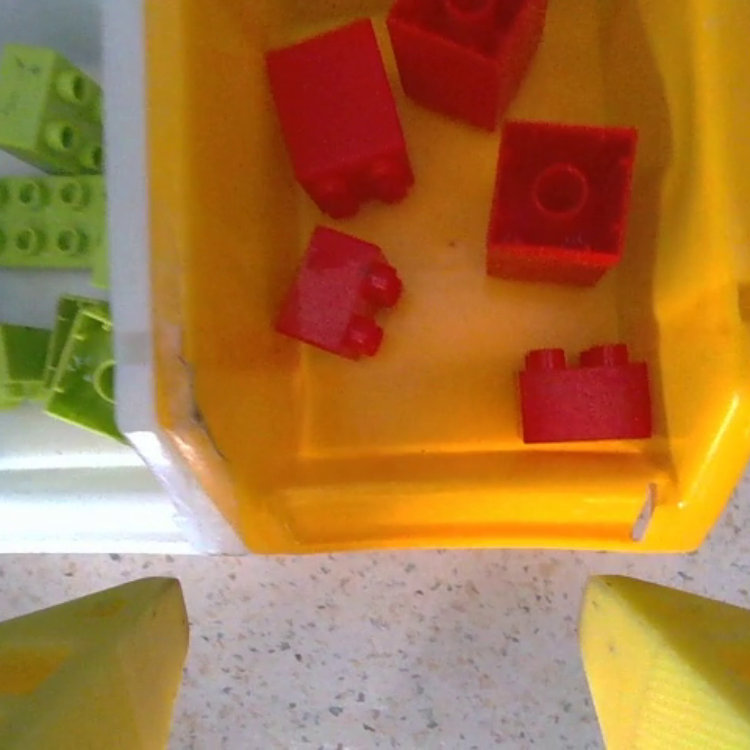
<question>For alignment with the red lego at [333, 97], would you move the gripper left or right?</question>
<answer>left</answer>
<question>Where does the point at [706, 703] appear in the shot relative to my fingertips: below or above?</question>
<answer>Below</answer>
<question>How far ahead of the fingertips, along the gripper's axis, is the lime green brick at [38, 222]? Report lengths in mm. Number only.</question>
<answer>145</answer>
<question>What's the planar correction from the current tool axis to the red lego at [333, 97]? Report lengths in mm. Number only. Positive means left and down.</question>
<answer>13, -68</answer>
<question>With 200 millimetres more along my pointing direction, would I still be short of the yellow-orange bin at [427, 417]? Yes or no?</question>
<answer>No</answer>
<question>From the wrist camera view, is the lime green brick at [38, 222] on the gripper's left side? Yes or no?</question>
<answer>Yes</answer>
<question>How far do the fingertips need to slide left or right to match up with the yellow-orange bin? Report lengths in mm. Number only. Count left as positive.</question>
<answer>-15</answer>
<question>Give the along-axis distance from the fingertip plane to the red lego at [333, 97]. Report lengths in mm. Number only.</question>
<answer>116</answer>
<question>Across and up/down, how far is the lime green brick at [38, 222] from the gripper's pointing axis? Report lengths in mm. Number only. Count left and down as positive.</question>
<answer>118, -28</answer>
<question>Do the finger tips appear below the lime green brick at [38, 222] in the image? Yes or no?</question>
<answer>Yes</answer>
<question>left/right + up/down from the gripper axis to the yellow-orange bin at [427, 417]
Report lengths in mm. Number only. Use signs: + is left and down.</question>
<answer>-15, 24</answer>
